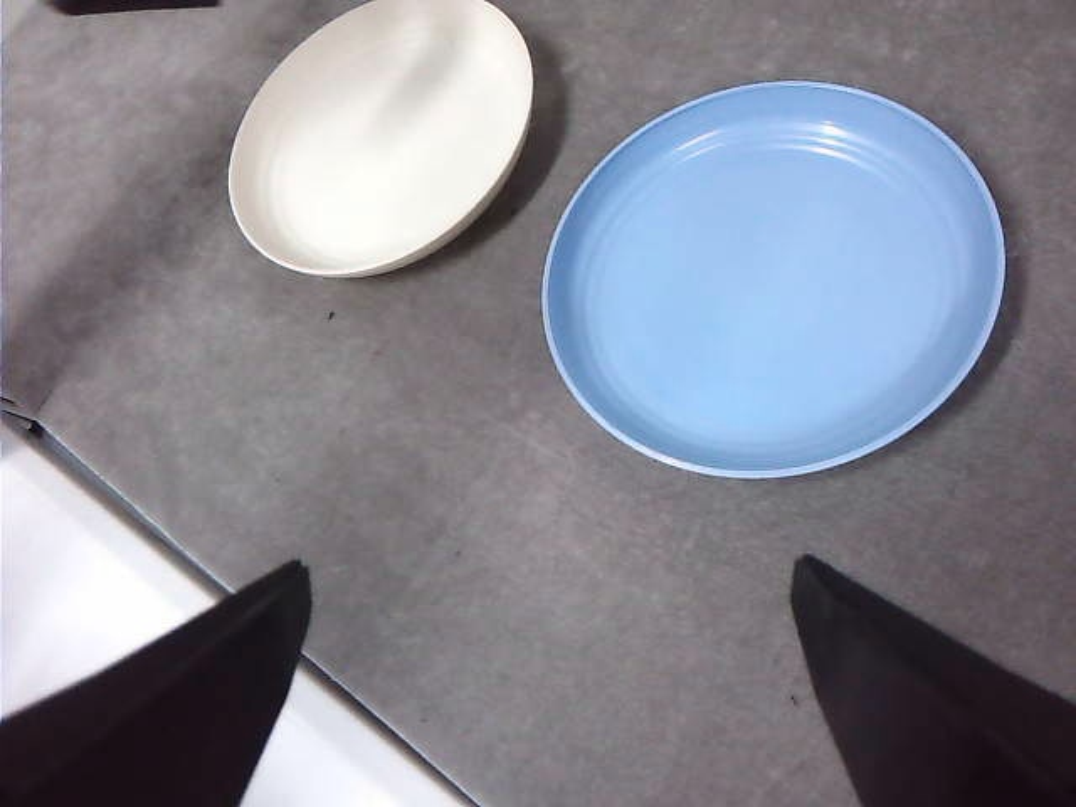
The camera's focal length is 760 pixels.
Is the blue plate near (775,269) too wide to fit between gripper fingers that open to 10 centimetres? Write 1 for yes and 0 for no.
1
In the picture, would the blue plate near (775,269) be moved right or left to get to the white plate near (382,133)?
Left.
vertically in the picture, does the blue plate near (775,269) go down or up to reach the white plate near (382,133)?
Up.
